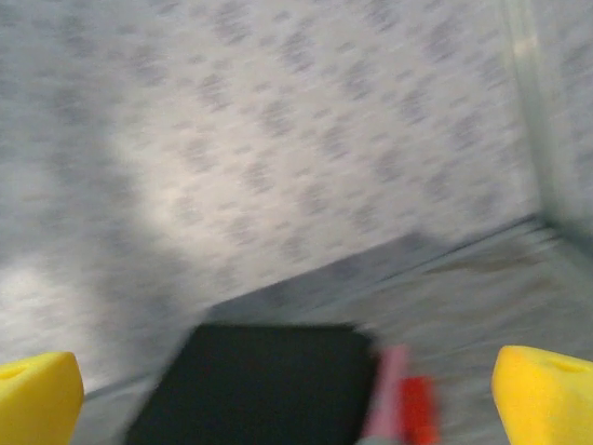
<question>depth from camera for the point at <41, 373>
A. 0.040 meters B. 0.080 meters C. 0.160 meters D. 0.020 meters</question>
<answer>B</answer>
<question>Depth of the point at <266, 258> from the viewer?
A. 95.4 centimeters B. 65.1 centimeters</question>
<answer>B</answer>
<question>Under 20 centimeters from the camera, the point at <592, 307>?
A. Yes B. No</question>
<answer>B</answer>
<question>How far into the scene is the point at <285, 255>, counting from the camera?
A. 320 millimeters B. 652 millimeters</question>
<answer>B</answer>
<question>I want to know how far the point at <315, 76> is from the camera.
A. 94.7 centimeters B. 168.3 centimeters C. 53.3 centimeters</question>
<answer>C</answer>
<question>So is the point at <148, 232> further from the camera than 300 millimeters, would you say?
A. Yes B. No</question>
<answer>A</answer>
